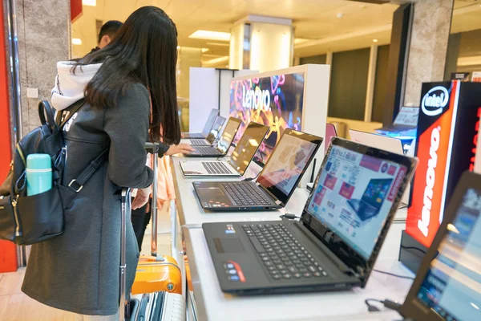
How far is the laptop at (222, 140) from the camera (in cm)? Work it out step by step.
Opposite edges: (188, 157), (239, 118)
True size ≈ 41.5 cm
Size in pixels = √((239 - 188)² + (157 - 118)²) = 64 px
Focal length ≈ 370 px
Depth = focal length × true size / size in pixels = 370 × 41.5 / 64 = 239.9 cm
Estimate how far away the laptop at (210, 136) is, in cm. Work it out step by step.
Opposite edges: (186, 143), (225, 117)
True size ≈ 36.4 cm
Size in pixels = √((225 - 186)² + (143 - 117)²) = 47 px
Depth = focal length × true size / size in pixels = 370 × 36.4 / 47 = 286.6 cm
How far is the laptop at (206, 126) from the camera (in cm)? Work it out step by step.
Opposite edges: (183, 138), (218, 109)
True size ≈ 40.3 cm
Size in pixels = √((218 - 183)² + (138 - 109)²) = 45 px
Depth = focal length × true size / size in pixels = 370 × 40.3 / 45 = 331.4 cm
